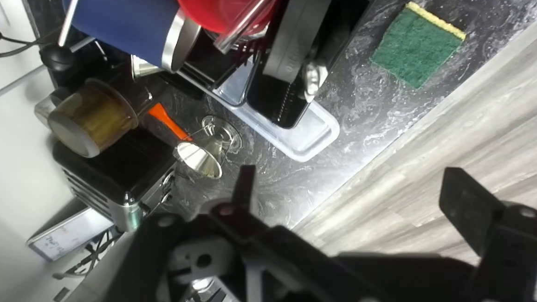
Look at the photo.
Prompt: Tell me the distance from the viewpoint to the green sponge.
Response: Depth: 37.3 cm.

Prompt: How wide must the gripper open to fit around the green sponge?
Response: roughly 7.2 cm

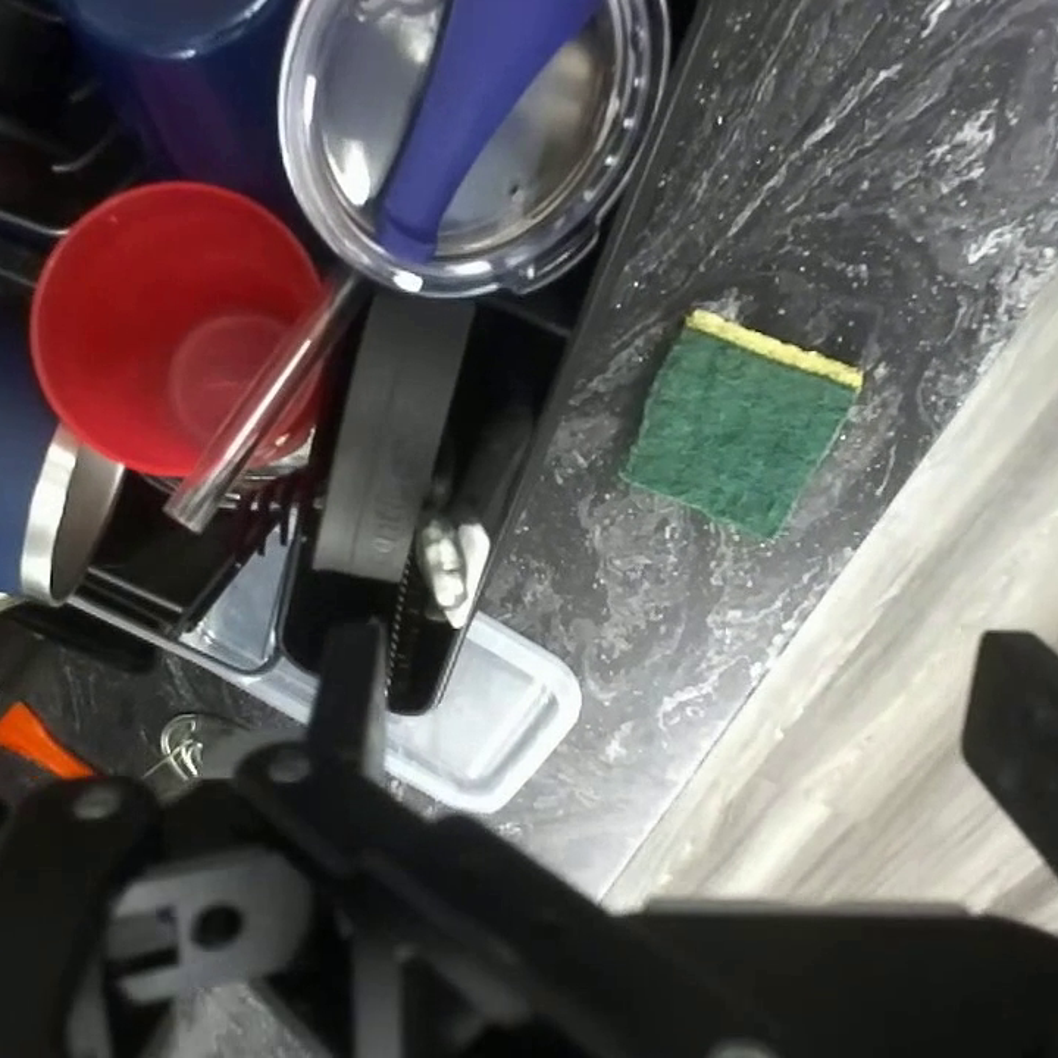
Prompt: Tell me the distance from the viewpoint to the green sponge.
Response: Depth: 41.8 cm.

